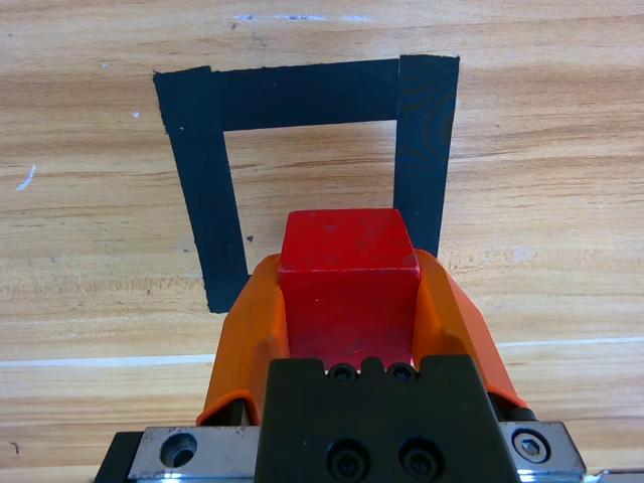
Estimate how far from the lens the surface at (475,215) is. I need it in centimeters.
Answer: 15.9 cm.
Estimate how far from the lens the surface at (442,205) is. I need it in centimeters.
Answer: 15.7 cm.
Estimate how far from the lens the surface at (152,95) is. I need it in centimeters.
Answer: 13.6 cm.
